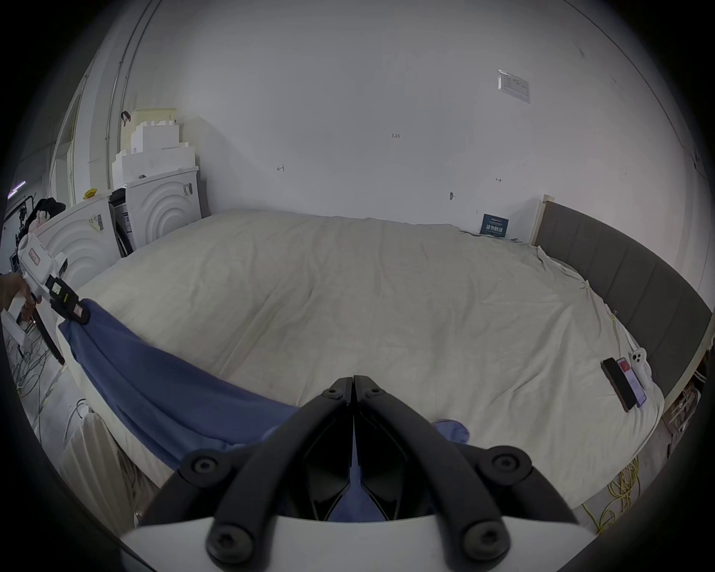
From the camera's point of view, is point <372, 283> more than 100 cm away? Answer in JSON. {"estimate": false}
How much is the distance from point <191, 349> to point <372, 283>, in cm? A rough figure will do. Answer in JSON. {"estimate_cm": 40}
Quick one: depth of point <191, 349>, in cm? A rough figure will do. Answer in JSON. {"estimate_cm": 28}
